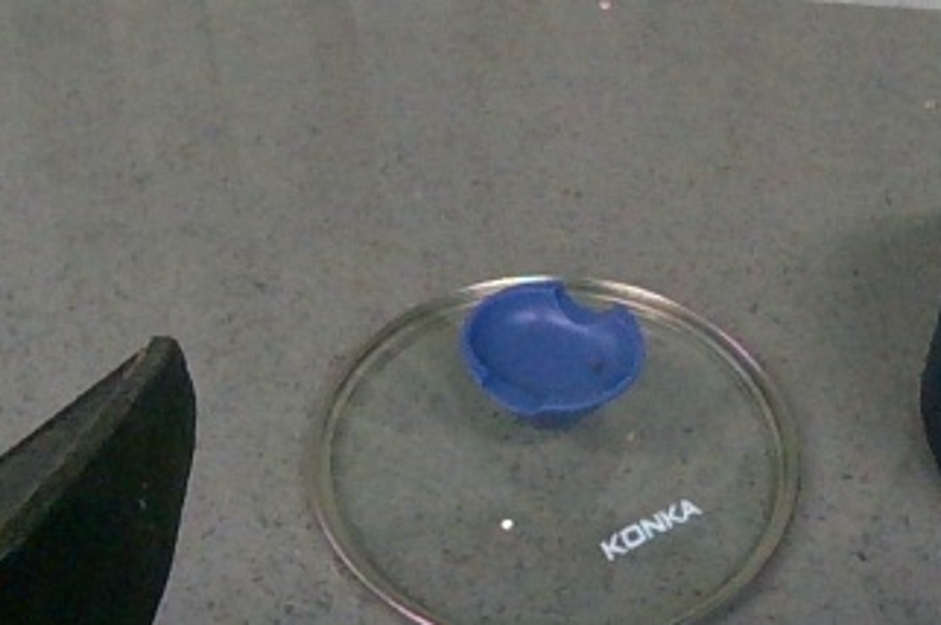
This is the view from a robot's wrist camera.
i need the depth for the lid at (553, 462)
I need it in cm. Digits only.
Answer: 40.6
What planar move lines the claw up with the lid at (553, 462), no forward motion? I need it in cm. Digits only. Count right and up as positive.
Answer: [-0.4, -23.0]
